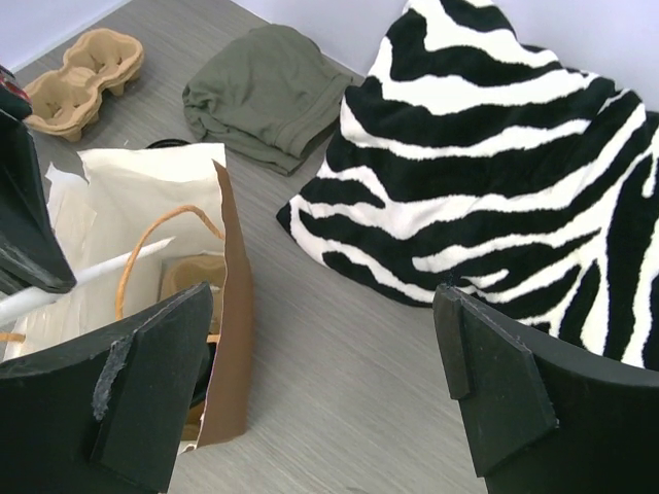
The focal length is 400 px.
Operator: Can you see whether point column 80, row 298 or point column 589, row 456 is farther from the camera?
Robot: Point column 80, row 298
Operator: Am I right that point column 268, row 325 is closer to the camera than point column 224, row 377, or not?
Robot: No
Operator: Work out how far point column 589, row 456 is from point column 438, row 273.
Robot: 43.1 centimetres
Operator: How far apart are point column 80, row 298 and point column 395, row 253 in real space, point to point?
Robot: 34.3 centimetres
